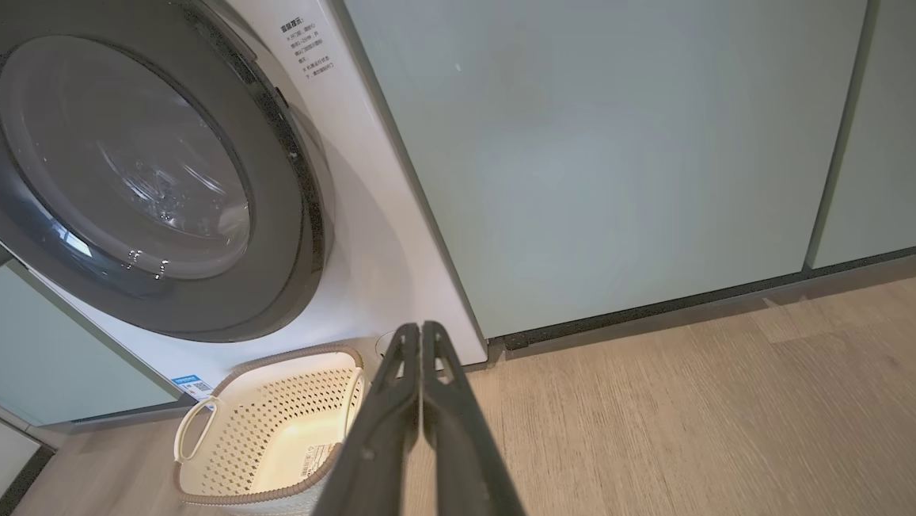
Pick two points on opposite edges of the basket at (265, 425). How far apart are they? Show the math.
True size ≈ 23.5 cm
Edge pixels: (227, 511), (298, 351)
Apparent size = √((298 - 227)² + (511 - 351)²) = 175 px
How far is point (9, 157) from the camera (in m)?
0.432
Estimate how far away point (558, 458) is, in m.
0.489
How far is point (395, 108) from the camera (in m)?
0.364
